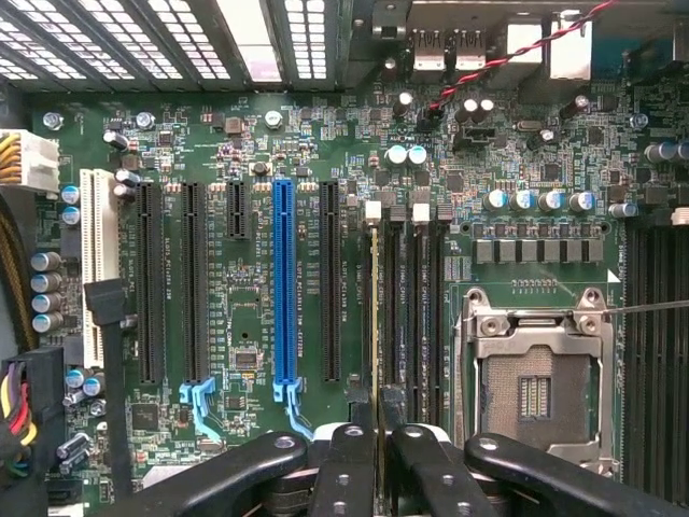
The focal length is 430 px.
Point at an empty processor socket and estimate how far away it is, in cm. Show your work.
Position in the image: (536, 388)
Edges: (465, 373), (611, 376)
Size in pixels = sqrt((611 - 465)^2 + (376 - 373)^2) = 146 px
Actual size ≈ 7.0 cm
Distance = focal length * actual size / size in pixels = 430 * 7.0 / 146 = 20.6 cm
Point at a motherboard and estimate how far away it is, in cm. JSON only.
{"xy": [247, 140], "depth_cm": 19.3}
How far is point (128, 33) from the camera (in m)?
0.14
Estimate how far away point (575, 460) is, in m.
0.20
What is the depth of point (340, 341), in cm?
19.1
